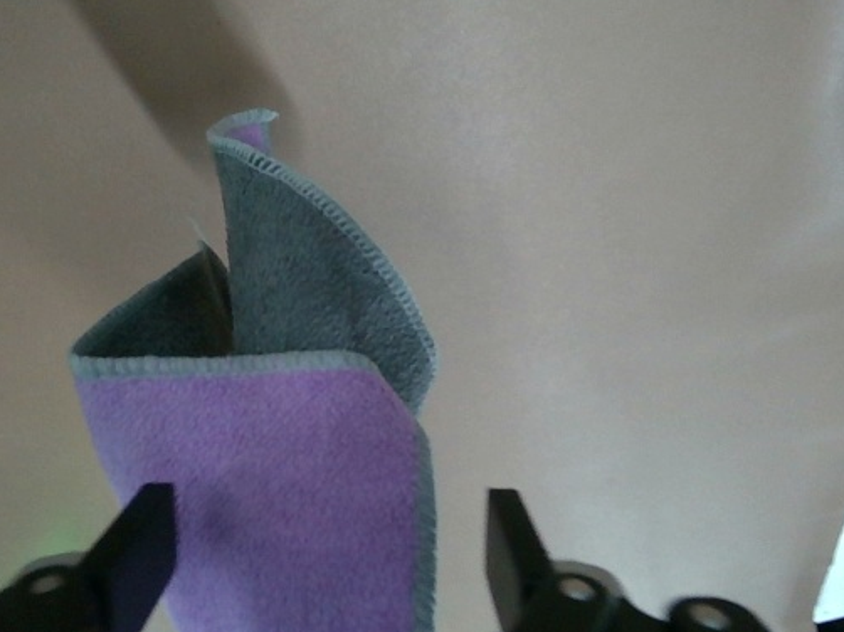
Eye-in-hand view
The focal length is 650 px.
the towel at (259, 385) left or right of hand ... left
